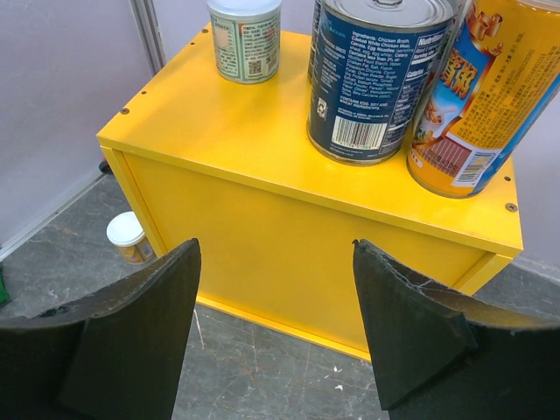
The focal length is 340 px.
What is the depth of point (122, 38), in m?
0.705
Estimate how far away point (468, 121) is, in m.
0.215
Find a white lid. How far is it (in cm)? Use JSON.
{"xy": [125, 232], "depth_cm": 55.6}
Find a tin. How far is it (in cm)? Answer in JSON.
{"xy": [378, 45], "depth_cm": 19.9}
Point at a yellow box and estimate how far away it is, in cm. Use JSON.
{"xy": [214, 162], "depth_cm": 27.7}
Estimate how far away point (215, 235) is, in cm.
37.2
